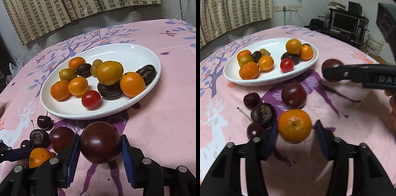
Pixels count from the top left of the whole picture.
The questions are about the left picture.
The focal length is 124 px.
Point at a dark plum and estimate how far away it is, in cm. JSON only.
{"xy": [100, 142], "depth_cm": 9.9}
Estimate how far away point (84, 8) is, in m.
0.763
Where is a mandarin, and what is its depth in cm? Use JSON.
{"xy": [38, 158], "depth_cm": 13.9}
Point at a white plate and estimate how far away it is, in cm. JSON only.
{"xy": [140, 54], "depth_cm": 26.3}
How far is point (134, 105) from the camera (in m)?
0.192
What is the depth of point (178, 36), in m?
0.317
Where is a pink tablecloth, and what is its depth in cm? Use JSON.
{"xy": [190, 114], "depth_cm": 14.3}
